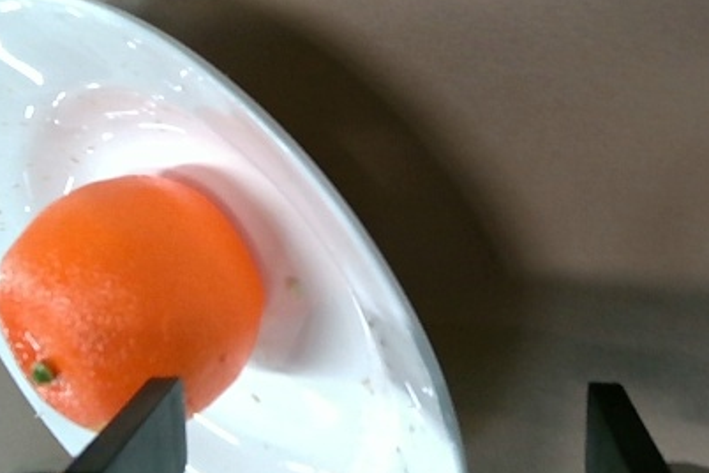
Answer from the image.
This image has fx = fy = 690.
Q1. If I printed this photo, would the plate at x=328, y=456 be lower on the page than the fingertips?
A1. Yes

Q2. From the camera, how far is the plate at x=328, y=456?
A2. Around 22.7 centimeters

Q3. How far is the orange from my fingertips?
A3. Around 7.2 centimeters

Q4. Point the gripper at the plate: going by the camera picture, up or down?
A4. Down

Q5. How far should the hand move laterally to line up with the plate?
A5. 2.5 centimeters to the left

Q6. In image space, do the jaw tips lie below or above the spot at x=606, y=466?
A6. Above

